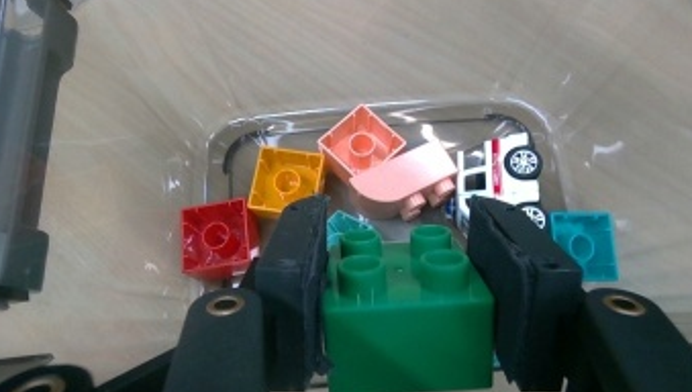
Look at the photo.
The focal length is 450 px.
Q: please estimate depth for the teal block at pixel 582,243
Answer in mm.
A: 203 mm.
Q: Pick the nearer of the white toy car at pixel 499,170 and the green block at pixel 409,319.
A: The green block.
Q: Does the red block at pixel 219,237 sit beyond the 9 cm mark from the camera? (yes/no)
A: Yes.
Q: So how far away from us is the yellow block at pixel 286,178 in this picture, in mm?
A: 221 mm.
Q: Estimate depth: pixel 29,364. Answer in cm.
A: 10.5 cm.
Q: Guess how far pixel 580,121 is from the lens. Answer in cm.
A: 24.0 cm.
